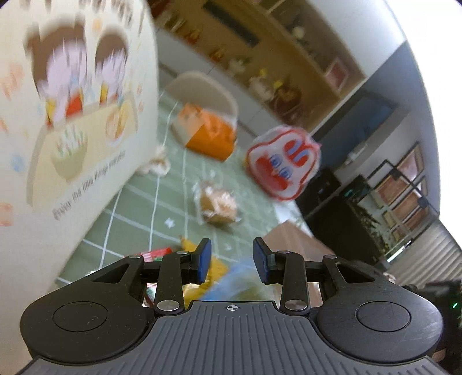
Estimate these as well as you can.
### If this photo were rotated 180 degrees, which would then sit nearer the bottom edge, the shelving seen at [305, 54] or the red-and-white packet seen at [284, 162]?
the shelving

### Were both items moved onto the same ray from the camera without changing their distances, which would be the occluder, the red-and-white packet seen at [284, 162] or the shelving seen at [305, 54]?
the red-and-white packet

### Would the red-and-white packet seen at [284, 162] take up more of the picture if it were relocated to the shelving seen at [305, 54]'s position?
no

